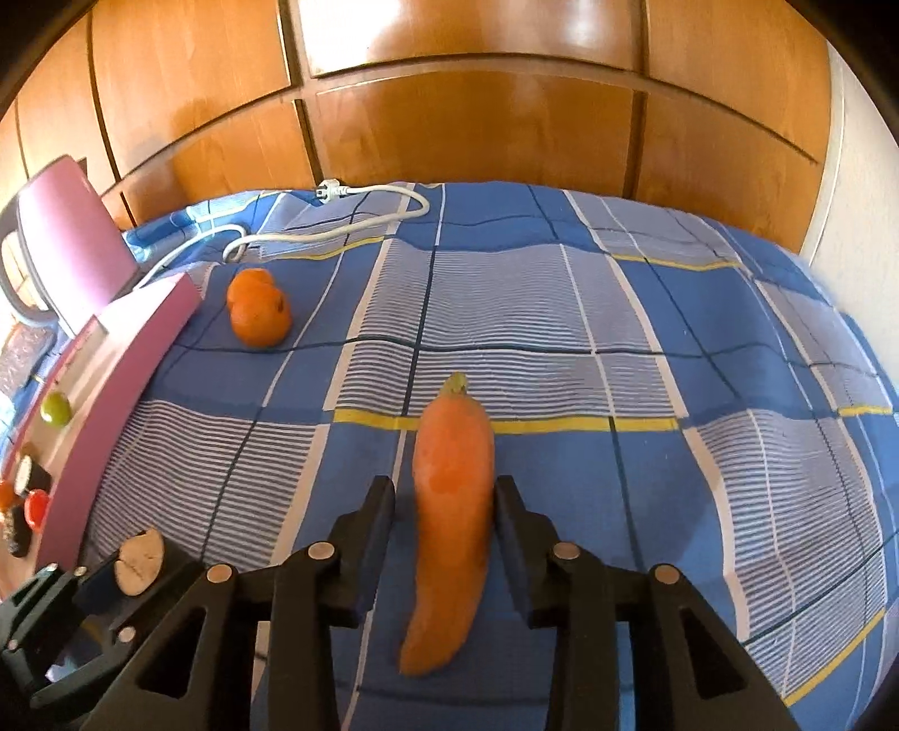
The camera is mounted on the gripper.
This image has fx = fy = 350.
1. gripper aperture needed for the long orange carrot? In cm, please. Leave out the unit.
2.4
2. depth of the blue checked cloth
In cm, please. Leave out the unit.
16.8
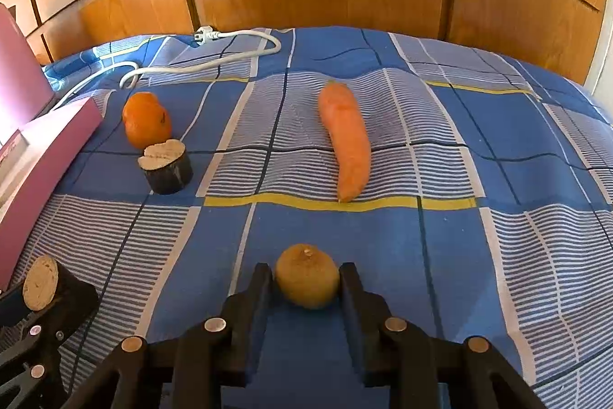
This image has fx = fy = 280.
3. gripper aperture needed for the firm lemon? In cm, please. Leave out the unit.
2.9
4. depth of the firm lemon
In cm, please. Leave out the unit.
10.9
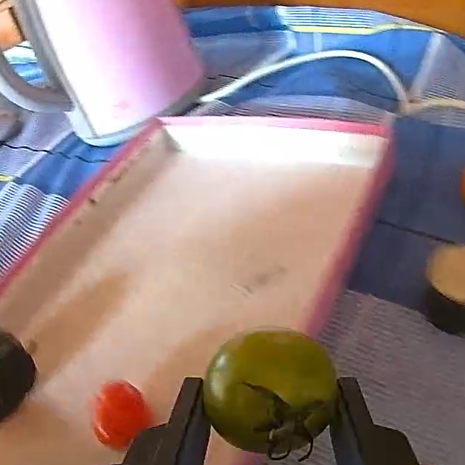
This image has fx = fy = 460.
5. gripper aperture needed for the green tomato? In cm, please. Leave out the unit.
3.2
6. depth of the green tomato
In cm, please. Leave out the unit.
10.0
